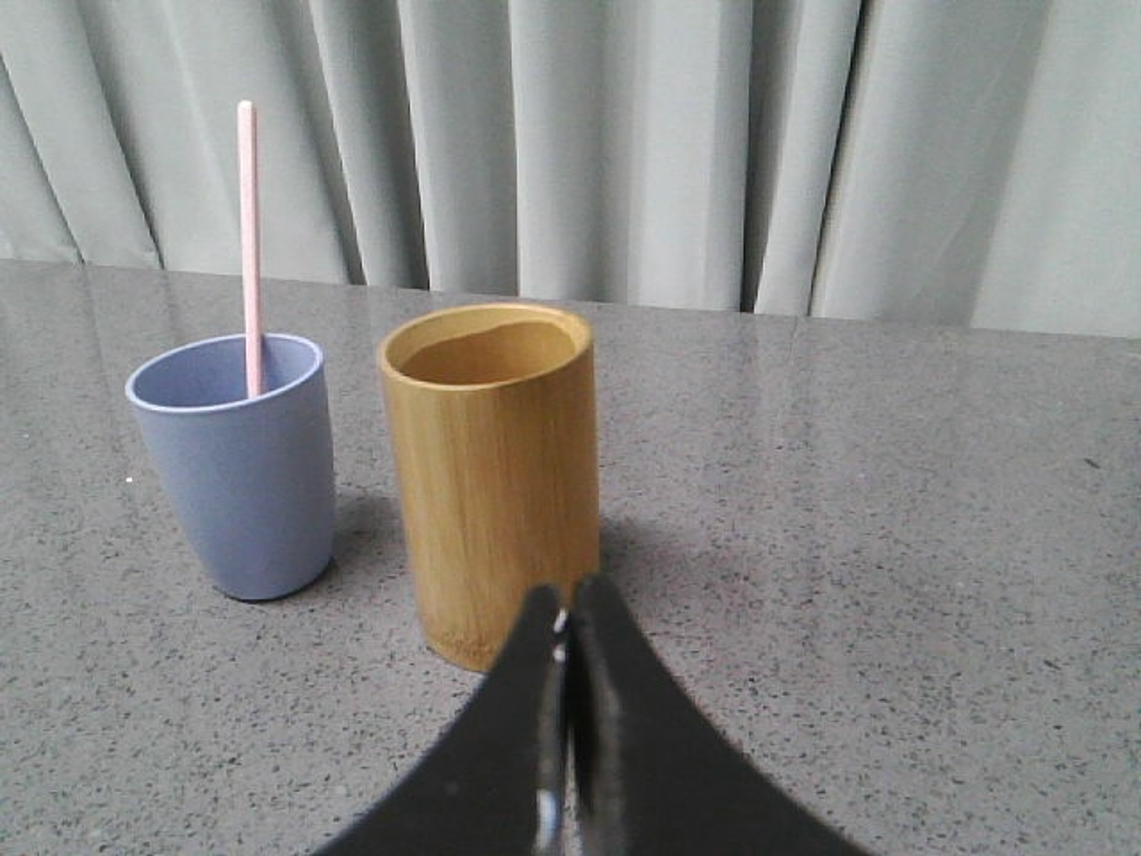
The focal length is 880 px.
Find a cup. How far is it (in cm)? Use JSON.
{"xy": [243, 464], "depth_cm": 35.3}
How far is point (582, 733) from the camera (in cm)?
9.4
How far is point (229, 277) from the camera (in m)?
0.819
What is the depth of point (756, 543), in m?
0.423
